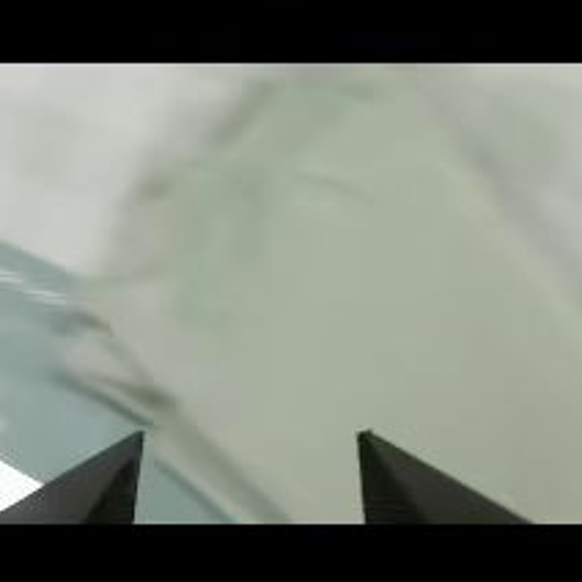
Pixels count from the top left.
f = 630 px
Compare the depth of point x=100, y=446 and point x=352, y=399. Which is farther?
Point x=100, y=446
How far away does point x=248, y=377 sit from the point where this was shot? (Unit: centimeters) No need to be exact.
Approximately 32 cm
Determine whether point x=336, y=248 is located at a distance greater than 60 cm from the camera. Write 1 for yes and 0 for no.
0
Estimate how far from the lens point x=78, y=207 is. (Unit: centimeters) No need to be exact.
Approximately 35 cm
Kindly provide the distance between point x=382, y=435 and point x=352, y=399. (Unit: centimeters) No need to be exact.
Approximately 2 cm
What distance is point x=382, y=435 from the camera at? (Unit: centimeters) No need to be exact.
Approximately 30 cm
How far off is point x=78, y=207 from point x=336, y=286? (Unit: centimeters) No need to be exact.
Approximately 15 cm
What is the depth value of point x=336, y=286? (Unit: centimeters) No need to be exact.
Approximately 30 cm
